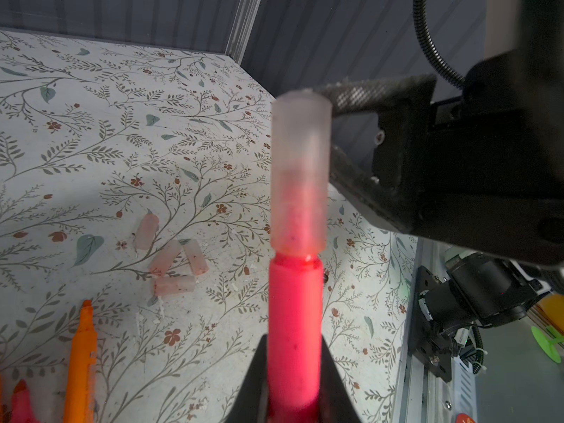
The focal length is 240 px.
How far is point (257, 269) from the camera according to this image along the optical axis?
11.79 inches

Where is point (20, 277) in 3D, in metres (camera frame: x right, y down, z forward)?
(-0.206, 0.049, 0.195)

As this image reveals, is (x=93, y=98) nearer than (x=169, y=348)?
No

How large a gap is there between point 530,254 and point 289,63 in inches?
28.50

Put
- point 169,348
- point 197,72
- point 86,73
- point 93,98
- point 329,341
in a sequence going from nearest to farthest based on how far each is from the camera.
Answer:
point 169,348 < point 329,341 < point 93,98 < point 86,73 < point 197,72

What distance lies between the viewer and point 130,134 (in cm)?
33.8

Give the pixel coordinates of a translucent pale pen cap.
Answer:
[300,176]

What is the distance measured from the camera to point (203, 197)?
330mm

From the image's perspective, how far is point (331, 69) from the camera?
61.6 cm

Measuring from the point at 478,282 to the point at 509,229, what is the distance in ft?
1.026

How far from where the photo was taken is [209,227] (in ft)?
1.001

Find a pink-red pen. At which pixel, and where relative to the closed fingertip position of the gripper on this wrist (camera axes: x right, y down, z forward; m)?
(294, 330), offset (-0.001, -0.025, -0.042)

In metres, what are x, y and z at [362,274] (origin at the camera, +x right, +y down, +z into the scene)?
(0.133, 0.097, 0.387)

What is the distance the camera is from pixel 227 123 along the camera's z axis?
18.59 inches

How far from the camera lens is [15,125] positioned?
0.269 meters

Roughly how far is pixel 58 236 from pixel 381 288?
414 mm

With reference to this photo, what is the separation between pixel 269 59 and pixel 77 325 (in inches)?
28.28

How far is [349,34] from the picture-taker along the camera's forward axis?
0.567m
